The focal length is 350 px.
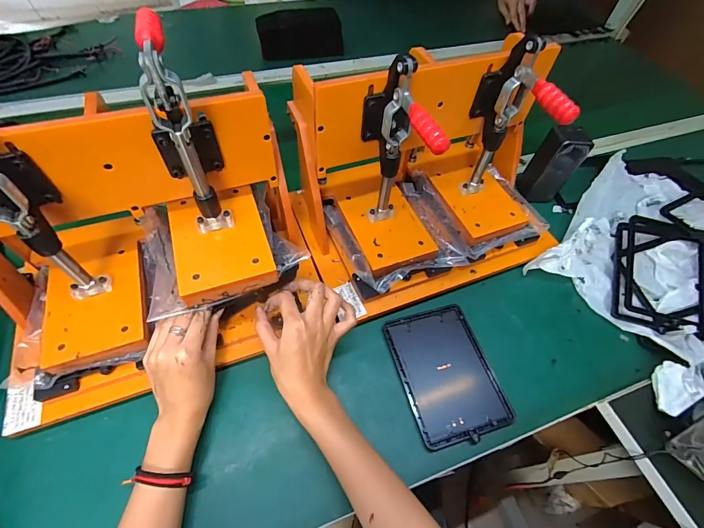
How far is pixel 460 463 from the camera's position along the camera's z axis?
0.405 meters

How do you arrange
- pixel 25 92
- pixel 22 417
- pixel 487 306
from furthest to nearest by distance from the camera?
1. pixel 25 92
2. pixel 487 306
3. pixel 22 417

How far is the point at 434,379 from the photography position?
45.4 centimetres

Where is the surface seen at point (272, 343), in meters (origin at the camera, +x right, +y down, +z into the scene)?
(-0.090, 0.090, 0.399)

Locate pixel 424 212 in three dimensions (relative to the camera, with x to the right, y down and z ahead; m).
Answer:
(0.113, -0.080, 0.551)

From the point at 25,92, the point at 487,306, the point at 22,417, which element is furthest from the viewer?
the point at 25,92

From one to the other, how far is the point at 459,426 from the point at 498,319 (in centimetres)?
17.0

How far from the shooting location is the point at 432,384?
1.474 feet

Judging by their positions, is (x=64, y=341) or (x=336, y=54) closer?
(x=64, y=341)

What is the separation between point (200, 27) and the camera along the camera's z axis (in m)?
1.192

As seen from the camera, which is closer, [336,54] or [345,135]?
[345,135]

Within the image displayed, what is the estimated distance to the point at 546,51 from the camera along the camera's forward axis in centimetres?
46.0

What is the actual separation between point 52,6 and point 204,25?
3.570 feet

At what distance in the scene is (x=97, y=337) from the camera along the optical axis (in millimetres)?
401

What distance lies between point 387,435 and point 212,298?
25.5 centimetres

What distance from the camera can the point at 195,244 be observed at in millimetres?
406

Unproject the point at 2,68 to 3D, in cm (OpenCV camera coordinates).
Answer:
(-78.1, -43.6, 78.9)

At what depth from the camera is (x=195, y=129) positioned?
34.3cm

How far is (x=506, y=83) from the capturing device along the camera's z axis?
1.395 ft

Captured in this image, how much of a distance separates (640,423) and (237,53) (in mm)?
1510

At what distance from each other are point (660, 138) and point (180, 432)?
3.543 feet

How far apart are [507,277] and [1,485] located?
0.667 m

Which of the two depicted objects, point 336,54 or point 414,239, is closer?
point 414,239
